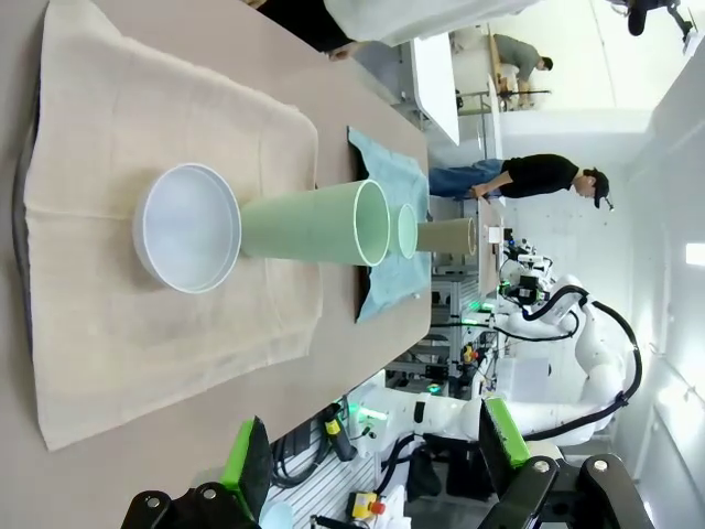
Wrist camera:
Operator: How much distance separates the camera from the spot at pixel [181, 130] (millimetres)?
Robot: around 384 mm
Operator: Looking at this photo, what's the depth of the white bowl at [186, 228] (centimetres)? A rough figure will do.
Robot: around 38 cm
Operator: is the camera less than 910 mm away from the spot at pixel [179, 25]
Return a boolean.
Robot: true
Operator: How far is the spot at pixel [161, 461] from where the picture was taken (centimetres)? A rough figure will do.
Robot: around 39 cm
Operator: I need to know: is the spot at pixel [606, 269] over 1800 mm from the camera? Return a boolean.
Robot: true
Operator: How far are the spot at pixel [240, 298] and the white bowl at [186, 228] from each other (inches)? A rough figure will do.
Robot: around 5 in
